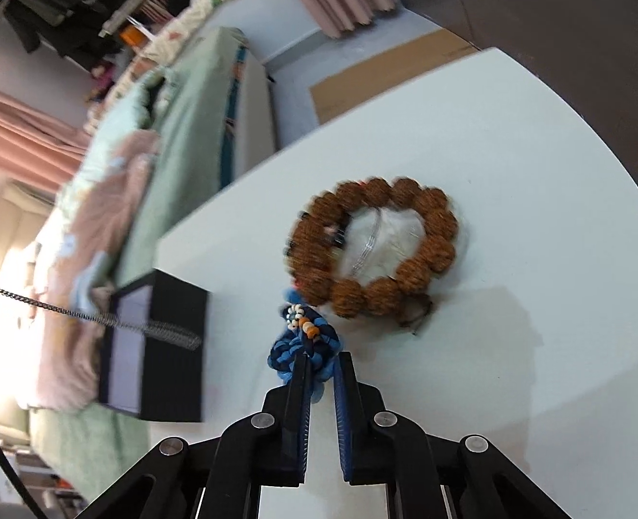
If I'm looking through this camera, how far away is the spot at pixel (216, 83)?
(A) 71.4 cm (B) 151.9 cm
A
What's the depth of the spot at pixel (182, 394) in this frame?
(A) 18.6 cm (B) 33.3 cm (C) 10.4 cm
A
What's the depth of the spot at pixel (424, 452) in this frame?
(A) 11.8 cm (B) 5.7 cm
B
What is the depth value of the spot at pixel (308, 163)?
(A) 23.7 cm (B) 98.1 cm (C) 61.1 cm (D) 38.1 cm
A
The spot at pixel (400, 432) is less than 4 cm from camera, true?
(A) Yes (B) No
B
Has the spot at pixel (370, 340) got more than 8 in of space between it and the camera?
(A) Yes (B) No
B
